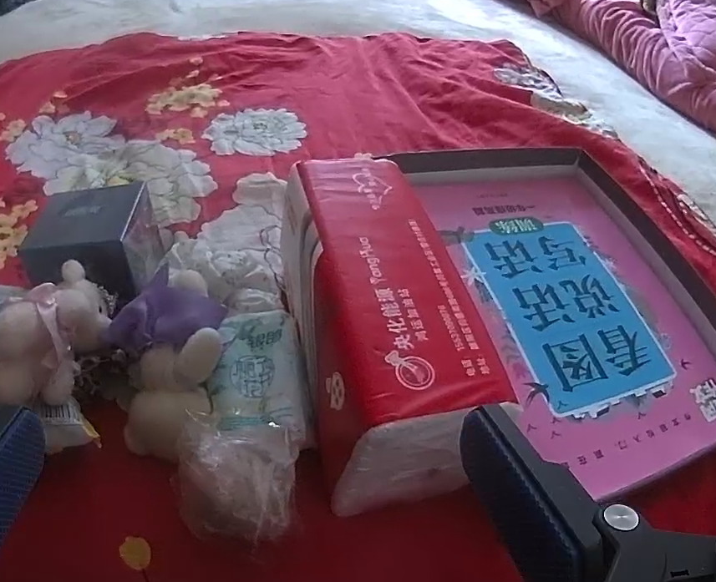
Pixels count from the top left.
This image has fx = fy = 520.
**distance from camera to the pink box lid located at (585, 309) (mm)?**
346 mm

**Depth reading at the green tissue packet located at (259, 371) (mm)?**
256 mm

**i need the depth for the purple bow located at (168, 314)
Measure in mm.**
250 mm

**What's the depth of the point at (276, 193) in this frame (mm)?**
407 mm

**Which one's further back, the red tissue pack located at (372, 334) or the point at (528, 328)?**
the point at (528, 328)

**Judging from the image, how far is the green tissue packet located at (259, 371) from the pink box lid located at (585, 309) (mm)?**
233 mm

**Is the camera more than 300 mm away from the point at (658, 206)? (yes/no)**
yes

